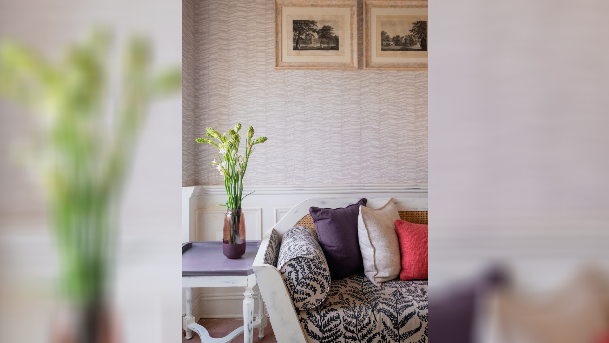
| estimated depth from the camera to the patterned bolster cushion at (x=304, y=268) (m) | 1.76 |
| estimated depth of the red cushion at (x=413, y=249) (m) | 2.17 |
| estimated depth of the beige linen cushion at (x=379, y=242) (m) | 2.19 |
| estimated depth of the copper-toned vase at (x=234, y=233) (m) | 2.10 |
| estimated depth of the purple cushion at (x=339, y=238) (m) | 2.20 |
